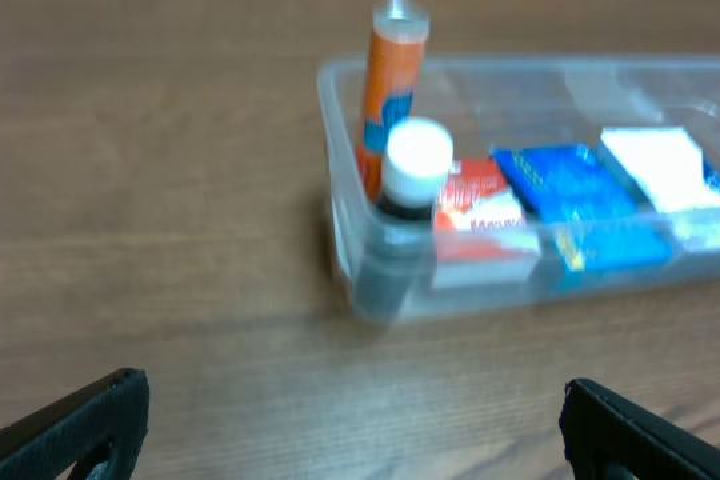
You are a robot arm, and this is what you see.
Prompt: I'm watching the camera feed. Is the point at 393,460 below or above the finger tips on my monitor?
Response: below

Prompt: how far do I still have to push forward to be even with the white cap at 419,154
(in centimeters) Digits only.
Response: 11.2

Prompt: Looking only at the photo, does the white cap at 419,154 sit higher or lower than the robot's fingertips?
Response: higher

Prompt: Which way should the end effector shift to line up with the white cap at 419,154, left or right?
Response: right

